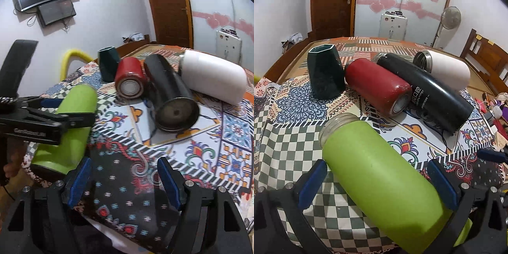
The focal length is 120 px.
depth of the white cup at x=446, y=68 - 198 millimetres.
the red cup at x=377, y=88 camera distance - 155 millimetres.
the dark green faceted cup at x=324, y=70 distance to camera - 162 millimetres.
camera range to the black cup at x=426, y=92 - 166 millimetres.
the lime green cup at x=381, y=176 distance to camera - 84 millimetres.
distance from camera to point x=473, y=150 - 175 millimetres.
